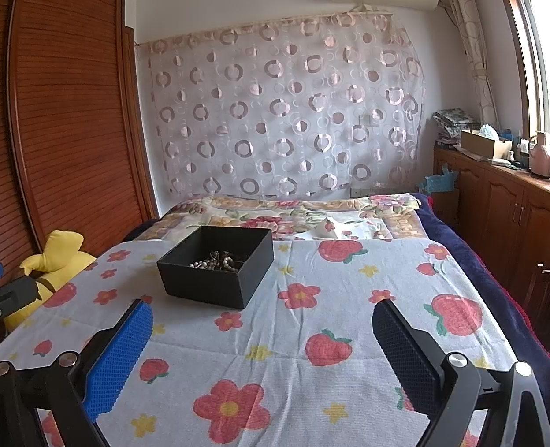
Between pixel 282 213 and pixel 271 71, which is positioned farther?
pixel 271 71

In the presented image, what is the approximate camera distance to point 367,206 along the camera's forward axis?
134.9cm

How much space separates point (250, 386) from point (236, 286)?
12.4 centimetres

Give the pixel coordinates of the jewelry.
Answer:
(217, 260)

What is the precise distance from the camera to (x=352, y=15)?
161.5cm

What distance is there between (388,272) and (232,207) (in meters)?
1.19

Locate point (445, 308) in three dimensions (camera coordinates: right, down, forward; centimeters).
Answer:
(21.4, 10.5, 27.9)

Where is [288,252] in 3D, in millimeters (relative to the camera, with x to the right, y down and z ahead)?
(22, 49, 458)

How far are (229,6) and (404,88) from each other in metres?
1.57

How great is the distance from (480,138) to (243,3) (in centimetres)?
203.6

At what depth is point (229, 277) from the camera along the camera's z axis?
1.024 feet

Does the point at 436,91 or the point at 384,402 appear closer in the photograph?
the point at 384,402

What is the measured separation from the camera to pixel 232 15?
68.14 inches

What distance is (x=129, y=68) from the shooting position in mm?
1169

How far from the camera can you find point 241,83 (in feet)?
6.38

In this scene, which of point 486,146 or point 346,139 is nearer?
point 486,146

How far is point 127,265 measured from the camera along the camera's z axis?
0.46m

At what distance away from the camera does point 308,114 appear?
199.0 centimetres
